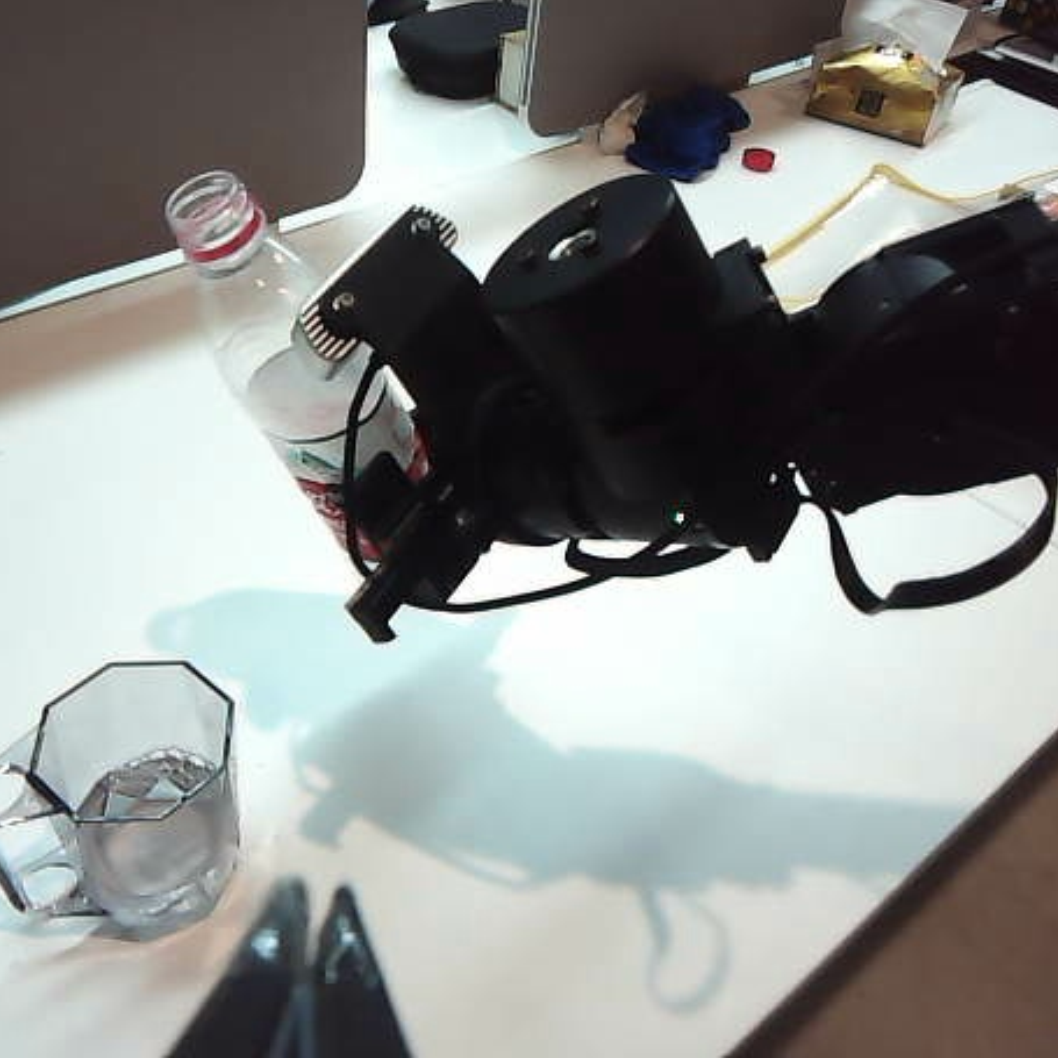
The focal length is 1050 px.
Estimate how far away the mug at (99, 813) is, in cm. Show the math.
Actual span ≈ 10.3 cm
Opposite edges: (94, 676), (104, 915)
Apparent span = √((104 - 94)² + (915 - 676)²) = 239 px
Distance from the camera = focal length · actual span / apparent span = 1050 · 10.3 / 239 = 45.3 cm
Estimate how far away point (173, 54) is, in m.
0.759
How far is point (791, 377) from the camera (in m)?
0.315
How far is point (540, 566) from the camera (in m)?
0.649
